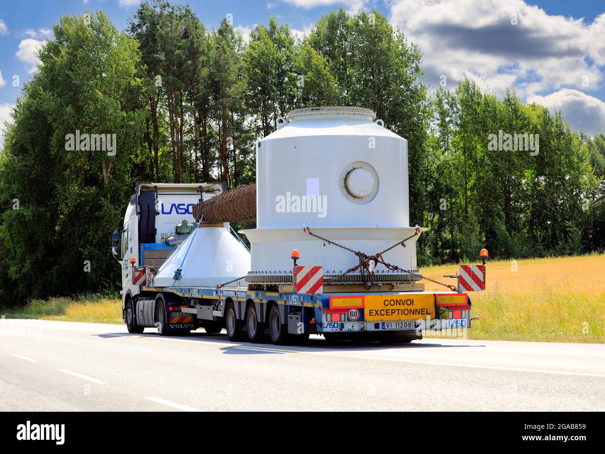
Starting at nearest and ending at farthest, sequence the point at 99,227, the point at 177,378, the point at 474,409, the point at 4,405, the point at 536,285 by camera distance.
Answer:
the point at 474,409 → the point at 4,405 → the point at 177,378 → the point at 536,285 → the point at 99,227

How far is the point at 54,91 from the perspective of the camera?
50.2 metres

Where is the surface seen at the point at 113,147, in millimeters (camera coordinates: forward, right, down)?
(50326, -11960, -4990)

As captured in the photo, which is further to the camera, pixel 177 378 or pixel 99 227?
pixel 99 227

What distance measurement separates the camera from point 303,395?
8.56 meters

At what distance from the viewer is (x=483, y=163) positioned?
64.7m

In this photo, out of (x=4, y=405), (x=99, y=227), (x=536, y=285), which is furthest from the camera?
(x=99, y=227)

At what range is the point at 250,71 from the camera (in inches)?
2262

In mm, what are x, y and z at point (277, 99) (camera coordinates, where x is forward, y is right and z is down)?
(57310, -1809, -9196)

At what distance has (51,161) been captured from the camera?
170 ft

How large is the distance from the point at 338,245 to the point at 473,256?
134 ft

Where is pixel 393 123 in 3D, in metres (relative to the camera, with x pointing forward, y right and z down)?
(53.98, 6.14, -7.02)

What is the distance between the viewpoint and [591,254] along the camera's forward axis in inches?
2169

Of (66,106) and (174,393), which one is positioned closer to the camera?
(174,393)

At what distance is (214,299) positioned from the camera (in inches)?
771

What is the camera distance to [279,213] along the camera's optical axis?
54.4 feet

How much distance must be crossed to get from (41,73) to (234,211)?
35717 mm

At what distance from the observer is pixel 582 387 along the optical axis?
8.29 m

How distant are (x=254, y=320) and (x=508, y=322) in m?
6.18

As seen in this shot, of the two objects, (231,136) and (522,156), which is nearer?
(231,136)

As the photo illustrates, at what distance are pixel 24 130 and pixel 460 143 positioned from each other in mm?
34352

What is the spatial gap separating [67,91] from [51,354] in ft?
122

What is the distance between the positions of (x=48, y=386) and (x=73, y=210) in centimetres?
4268
